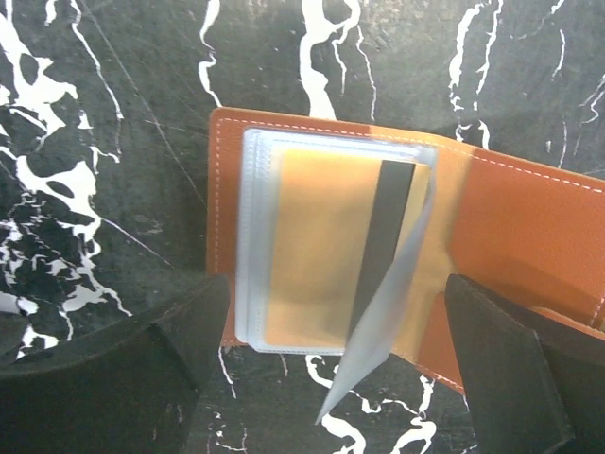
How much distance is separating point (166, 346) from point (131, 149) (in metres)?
0.09

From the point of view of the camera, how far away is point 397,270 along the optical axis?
15.4 cm

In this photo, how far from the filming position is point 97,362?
77 millimetres

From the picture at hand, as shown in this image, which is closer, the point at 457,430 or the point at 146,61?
the point at 146,61

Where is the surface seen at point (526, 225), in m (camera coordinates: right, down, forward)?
(0.077, -0.001, 0.134)

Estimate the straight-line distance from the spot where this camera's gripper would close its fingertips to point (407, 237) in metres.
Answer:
0.04

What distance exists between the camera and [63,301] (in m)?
0.19

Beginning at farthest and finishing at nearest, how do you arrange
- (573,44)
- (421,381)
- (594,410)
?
1. (421,381)
2. (573,44)
3. (594,410)

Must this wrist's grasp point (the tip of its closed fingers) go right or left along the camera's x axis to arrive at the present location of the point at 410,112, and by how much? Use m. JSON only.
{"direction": "right", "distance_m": 0.034}

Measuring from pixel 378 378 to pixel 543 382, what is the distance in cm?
14.0

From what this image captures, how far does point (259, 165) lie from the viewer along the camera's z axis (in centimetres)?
14.6

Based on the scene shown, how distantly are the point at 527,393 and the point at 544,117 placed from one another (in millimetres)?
116

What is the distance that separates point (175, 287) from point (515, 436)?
14.3 cm

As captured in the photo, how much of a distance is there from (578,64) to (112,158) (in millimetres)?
179

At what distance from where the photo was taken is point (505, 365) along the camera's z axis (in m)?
0.09

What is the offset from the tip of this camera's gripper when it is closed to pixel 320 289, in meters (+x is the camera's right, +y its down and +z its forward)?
(0.001, 0.006, 0.015)

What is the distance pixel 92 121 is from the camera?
6.11 inches

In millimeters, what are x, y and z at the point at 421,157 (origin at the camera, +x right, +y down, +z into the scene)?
(43, -25, 144)

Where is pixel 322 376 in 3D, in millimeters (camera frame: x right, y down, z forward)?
(11, 75, 205)

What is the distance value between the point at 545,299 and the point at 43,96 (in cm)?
18.9

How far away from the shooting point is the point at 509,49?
0.467ft

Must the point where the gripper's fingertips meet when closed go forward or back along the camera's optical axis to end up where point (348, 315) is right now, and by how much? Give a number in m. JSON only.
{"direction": "forward", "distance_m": 0.019}

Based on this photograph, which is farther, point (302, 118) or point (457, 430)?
point (457, 430)

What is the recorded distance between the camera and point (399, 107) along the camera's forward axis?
151 millimetres

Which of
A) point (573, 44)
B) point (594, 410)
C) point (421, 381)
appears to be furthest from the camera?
point (421, 381)

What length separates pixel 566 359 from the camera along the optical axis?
2.63 inches

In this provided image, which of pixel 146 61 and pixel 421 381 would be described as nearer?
pixel 146 61
